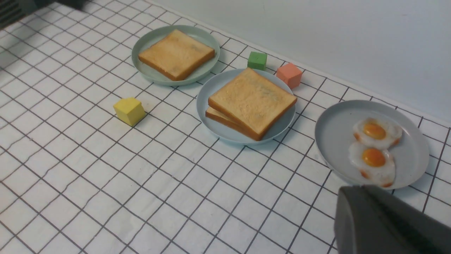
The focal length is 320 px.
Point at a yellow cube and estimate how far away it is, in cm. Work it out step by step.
Location: (129, 108)
Edges: (121, 99), (138, 121)
Apparent size = √((138 − 121)² + (121 − 99)²) = 28 px
Actual size ≈ 5.0 cm
Distance = focal length × actual size ÷ apparent size = 320 × 5.0 ÷ 28 = 57.1 cm
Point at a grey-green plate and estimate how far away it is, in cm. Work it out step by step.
Location: (154, 36)
Edges: (131, 55), (218, 55)
Apparent size = 218 − 131 = 87 px
Actual size ≈ 19.0 cm
Distance = focal length × actual size ÷ apparent size = 320 × 19.0 ÷ 87 = 69.9 cm
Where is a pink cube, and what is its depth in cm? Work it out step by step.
Location: (289, 74)
Edges: (281, 66), (299, 83)
Apparent size = √((299 − 281)² + (83 − 66)²) = 25 px
Actual size ≈ 5.0 cm
Distance = focal length × actual size ÷ apparent size = 320 × 5.0 ÷ 25 = 64.0 cm
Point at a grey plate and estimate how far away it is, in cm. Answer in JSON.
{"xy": [337, 120], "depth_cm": 60.0}
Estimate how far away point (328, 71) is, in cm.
68.7
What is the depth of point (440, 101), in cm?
59.0
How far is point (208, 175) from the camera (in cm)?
52.9
